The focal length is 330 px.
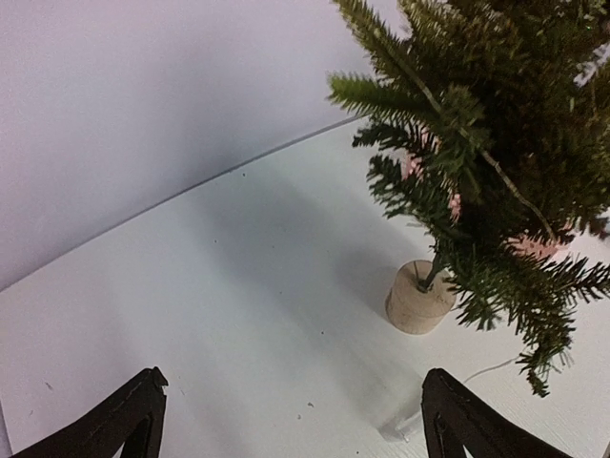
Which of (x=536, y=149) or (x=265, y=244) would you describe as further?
(x=265, y=244)

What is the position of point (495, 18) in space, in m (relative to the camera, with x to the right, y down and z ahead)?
(0.088, -0.091, 0.105)

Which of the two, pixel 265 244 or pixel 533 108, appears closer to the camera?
pixel 533 108

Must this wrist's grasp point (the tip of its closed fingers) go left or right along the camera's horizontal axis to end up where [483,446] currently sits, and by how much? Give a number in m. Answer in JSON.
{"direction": "right", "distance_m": 0.044}

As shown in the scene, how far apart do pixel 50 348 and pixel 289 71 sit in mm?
554

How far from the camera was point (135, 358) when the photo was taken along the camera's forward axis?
32.2 cm

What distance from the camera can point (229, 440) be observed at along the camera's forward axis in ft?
0.88

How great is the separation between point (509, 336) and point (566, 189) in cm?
30.8

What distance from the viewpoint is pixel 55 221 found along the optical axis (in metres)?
0.40

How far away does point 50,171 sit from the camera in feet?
1.15

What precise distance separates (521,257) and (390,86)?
0.13 m

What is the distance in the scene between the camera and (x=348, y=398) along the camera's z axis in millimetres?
300

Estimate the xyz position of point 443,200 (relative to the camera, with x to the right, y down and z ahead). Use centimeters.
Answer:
(8.3, -1.3, 17.0)

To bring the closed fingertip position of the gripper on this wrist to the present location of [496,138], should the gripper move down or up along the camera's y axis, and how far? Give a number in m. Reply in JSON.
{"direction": "up", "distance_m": 0.093}

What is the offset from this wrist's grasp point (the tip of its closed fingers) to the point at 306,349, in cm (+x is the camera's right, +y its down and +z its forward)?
(1.2, 8.5, 24.4)

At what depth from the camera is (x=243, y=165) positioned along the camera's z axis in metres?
0.55

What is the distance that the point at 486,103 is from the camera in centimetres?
12.5

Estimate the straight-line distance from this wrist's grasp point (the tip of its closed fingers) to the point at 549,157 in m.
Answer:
0.14

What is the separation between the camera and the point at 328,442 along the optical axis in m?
0.27

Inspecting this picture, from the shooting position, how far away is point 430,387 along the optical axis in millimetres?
88

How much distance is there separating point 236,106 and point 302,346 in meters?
0.37

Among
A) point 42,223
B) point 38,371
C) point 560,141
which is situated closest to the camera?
point 560,141

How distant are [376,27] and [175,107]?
1.166 feet

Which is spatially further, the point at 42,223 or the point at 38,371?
the point at 42,223

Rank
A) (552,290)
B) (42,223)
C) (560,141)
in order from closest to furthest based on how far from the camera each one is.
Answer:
1. (560,141)
2. (552,290)
3. (42,223)

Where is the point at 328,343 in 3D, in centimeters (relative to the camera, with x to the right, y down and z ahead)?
(3.6, 13.2, 34.1)

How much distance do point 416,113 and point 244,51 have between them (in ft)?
1.17
